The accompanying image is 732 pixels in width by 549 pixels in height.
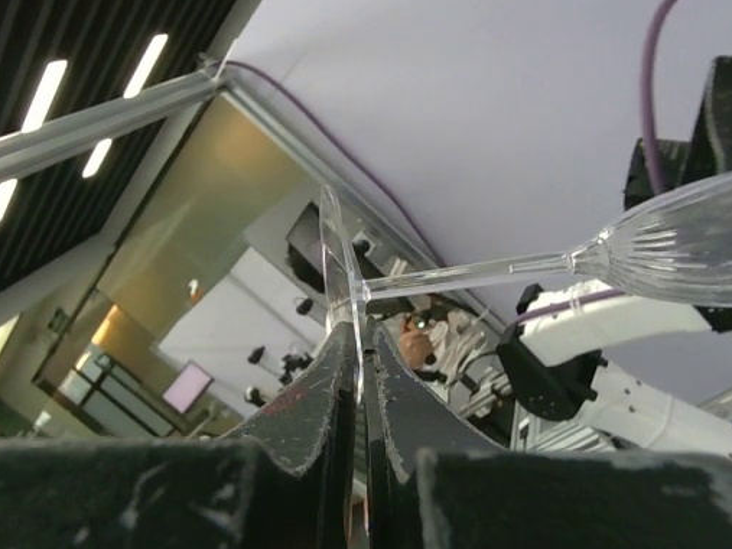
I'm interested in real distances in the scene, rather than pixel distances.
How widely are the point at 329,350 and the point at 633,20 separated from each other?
72.6 cm

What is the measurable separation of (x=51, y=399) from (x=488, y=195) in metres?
4.33

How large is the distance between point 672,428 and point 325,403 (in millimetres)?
602

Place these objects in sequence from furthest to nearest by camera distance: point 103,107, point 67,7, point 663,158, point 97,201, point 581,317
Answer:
point 97,201
point 67,7
point 103,107
point 581,317
point 663,158

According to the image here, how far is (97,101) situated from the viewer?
3.05m

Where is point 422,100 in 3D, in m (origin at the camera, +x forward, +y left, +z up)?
(0.803, -0.081, 0.250)

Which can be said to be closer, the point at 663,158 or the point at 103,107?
the point at 663,158

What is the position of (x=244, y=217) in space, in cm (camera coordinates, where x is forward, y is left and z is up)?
(400.6, 85.5, 40.5)

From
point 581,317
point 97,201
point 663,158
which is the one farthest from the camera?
point 97,201

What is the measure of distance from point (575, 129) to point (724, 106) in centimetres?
48.7

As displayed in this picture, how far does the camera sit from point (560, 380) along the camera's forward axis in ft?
1.94

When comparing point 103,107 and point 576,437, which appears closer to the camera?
point 103,107

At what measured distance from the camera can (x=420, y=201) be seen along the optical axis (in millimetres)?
883

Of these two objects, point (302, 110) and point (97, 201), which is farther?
point (97, 201)

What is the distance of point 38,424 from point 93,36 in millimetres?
3005

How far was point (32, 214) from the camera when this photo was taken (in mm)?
3436

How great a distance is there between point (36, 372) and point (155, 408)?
0.97 meters

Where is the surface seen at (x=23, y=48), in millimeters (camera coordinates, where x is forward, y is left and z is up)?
(2258, 1382, 913)

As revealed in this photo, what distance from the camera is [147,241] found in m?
4.16

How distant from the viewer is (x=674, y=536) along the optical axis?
0.03m

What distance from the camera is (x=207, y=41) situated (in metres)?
3.59

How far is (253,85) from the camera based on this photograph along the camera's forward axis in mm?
872

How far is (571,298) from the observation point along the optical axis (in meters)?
0.55
